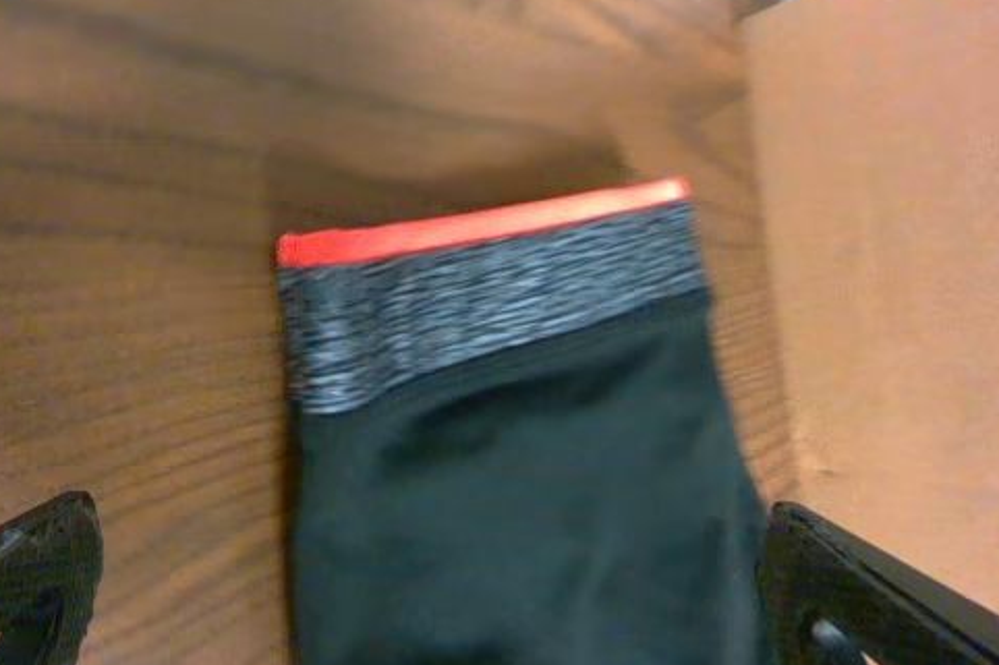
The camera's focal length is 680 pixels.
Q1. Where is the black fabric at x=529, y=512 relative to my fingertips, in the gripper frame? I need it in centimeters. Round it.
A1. 3 cm right, then 8 cm down, then 10 cm forward

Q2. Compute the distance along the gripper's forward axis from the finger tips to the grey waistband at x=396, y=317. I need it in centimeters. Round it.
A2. 10 cm

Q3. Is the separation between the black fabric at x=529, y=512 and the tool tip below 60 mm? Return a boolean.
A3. false

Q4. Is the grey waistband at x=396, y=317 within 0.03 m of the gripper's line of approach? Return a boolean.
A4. true

